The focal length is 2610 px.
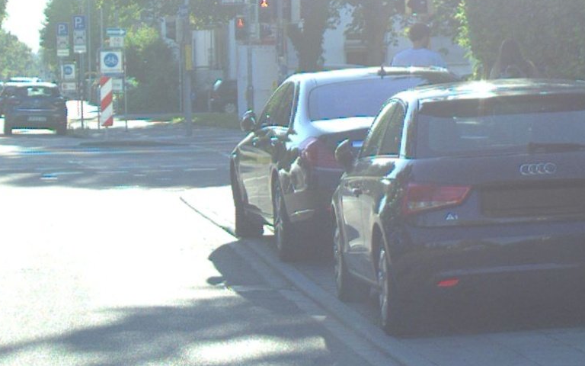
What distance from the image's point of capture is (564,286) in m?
14.4

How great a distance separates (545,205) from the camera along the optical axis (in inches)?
571

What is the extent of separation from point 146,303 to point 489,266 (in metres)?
3.90

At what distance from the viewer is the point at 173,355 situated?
1421cm

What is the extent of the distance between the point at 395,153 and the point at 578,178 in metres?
1.94

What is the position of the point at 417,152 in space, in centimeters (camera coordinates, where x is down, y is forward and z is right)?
(-17, 1512, 72)

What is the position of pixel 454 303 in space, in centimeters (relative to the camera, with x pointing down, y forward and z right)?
(65, 1445, 89)

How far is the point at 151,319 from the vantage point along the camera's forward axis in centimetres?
1630

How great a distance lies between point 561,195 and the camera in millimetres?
14434

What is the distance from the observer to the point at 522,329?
15.3 metres

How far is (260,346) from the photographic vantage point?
48.5 ft

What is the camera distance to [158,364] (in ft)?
45.3

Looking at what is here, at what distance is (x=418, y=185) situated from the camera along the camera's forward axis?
14580mm

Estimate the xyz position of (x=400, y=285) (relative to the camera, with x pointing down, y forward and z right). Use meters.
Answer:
(0.59, 15.19, 0.62)
